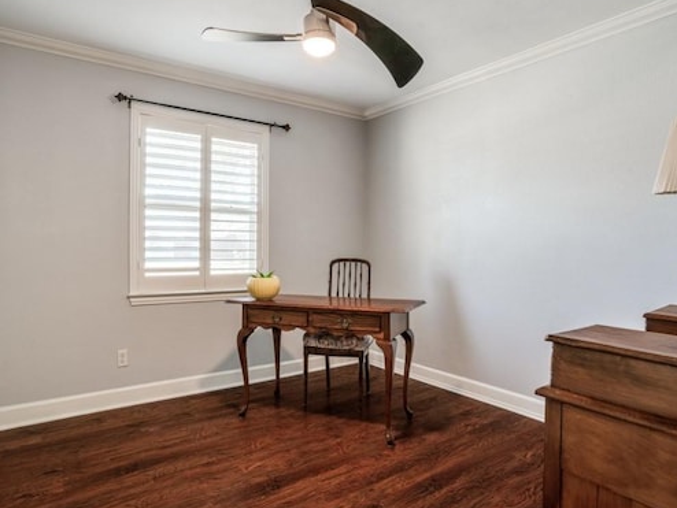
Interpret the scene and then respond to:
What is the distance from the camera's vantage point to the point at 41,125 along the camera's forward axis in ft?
9.54

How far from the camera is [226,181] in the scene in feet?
11.9

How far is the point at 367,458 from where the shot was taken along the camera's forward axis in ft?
7.99

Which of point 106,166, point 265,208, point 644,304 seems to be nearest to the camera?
point 644,304

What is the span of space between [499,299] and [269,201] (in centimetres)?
208

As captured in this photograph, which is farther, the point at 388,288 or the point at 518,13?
the point at 388,288

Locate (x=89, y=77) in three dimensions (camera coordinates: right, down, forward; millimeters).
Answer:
(-1756, -1251, 3061)

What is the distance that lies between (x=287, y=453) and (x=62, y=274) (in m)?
1.96

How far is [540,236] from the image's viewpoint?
2.99 m

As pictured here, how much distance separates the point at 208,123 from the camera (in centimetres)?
353

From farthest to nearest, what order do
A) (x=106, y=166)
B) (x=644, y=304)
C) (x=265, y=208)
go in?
1. (x=265, y=208)
2. (x=106, y=166)
3. (x=644, y=304)

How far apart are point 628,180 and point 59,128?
3656mm

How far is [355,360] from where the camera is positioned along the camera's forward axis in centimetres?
441

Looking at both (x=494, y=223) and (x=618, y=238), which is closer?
(x=618, y=238)

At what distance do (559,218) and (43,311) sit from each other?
3.51 m

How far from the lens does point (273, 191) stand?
3897 mm

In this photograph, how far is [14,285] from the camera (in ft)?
9.34

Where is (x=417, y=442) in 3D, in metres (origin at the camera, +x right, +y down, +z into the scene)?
(0.47, 1.14, 2.63)

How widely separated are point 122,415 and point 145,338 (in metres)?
0.55

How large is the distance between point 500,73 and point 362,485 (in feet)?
9.49

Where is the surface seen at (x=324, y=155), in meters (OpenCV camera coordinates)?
(-0.14, -0.96, 4.20)

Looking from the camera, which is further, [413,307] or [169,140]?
[169,140]

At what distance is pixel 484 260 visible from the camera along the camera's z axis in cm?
335
